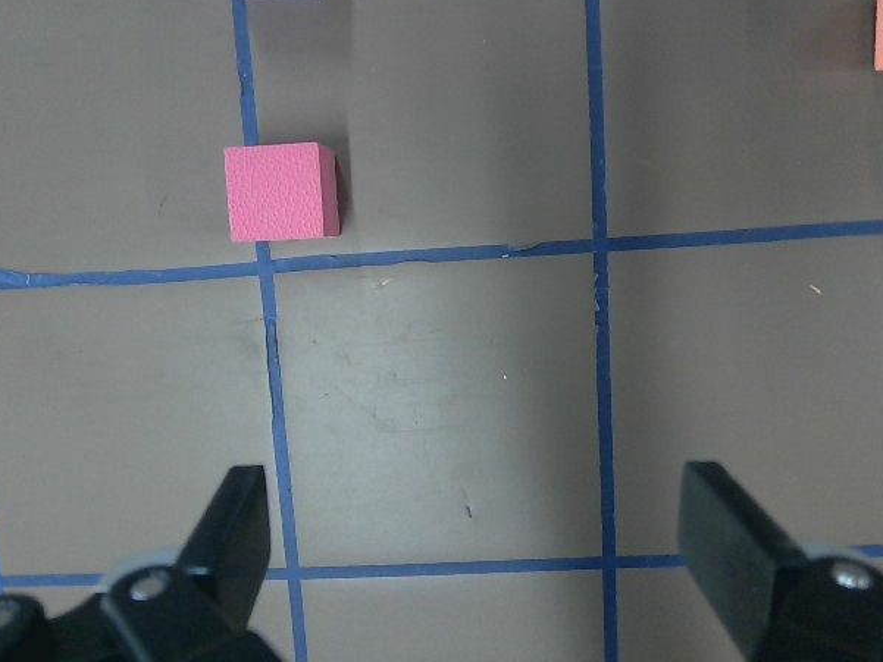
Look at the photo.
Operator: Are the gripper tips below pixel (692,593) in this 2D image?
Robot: No.
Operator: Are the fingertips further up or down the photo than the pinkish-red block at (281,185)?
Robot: Down.
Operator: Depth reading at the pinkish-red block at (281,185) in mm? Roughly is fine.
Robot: About 431 mm.
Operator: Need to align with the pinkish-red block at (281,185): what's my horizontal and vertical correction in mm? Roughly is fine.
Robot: Left 108 mm; up 57 mm.
